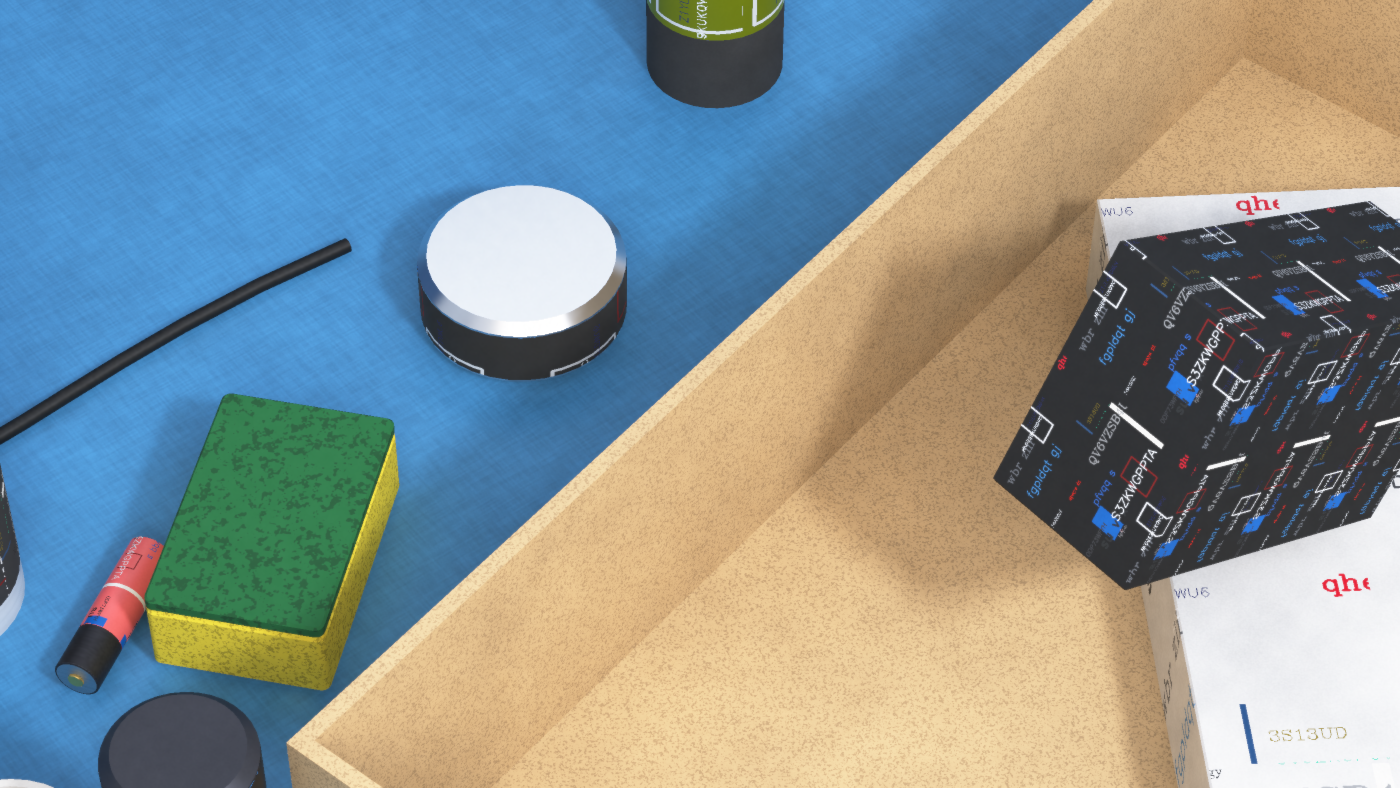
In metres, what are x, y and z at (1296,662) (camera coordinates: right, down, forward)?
(0.215, 0.097, 1.306)

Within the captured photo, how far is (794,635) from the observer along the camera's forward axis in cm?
138.1

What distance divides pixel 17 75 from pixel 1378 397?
63.7 centimetres

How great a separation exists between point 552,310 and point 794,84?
7.83 inches

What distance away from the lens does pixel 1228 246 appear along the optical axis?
124.1cm

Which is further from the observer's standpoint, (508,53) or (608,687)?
(508,53)

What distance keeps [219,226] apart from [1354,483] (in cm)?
49.9

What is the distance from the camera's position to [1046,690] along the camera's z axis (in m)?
1.36

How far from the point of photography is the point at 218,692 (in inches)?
53.77

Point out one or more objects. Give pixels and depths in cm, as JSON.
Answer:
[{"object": "box", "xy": [1221, 394], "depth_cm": 119.0}, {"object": "battery", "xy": [110, 619], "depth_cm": 136.6}]

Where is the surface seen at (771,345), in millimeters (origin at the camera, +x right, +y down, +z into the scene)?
(26, -18, 1343)

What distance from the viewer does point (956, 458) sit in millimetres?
1441

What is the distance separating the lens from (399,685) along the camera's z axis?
1234 mm

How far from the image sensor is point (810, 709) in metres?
1.36

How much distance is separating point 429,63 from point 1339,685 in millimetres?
521

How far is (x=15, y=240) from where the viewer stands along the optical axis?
1.52 metres

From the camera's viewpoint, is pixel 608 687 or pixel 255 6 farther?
pixel 255 6

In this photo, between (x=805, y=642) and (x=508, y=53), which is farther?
(x=508, y=53)
